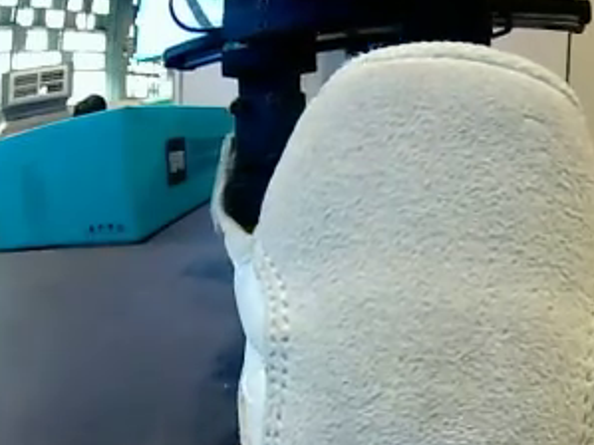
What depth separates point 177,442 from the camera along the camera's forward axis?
146 mm

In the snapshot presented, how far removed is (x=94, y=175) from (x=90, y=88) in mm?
5940

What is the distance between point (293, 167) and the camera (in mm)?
67

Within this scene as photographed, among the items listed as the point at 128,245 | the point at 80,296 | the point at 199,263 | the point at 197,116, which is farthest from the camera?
the point at 197,116

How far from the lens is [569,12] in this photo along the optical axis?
0.088 meters

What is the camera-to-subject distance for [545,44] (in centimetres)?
178.4

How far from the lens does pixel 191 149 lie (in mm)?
554

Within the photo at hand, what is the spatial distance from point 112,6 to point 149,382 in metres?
6.648

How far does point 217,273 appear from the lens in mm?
327

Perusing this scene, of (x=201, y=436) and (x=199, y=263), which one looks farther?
(x=199, y=263)

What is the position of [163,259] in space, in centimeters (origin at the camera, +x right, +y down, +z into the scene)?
(-12.3, 2.9, 37.1)

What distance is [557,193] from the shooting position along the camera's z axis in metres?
0.052

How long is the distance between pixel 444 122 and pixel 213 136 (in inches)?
23.80

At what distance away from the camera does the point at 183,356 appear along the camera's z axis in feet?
0.686

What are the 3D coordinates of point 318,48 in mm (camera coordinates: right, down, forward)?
(4, -53, 121)

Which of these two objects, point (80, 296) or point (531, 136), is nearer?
point (531, 136)

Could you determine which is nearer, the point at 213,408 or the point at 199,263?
the point at 213,408

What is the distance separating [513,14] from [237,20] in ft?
0.262

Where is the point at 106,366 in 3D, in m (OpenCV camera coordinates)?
(-0.107, 0.070, 0.202)

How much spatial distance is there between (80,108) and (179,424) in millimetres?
2395

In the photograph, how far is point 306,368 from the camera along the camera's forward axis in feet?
0.197

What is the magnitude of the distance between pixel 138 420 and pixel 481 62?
0.178 meters

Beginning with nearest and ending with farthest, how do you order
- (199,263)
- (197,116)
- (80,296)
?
(80,296) → (199,263) → (197,116)
